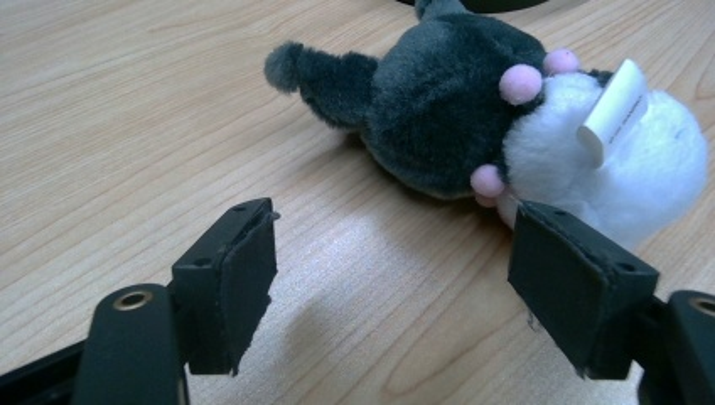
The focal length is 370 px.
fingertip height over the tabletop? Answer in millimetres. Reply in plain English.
I'd estimate 19 mm.
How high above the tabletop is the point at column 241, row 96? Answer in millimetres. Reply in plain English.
Its height is 0 mm.
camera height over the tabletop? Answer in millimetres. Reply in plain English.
It's 119 mm up.
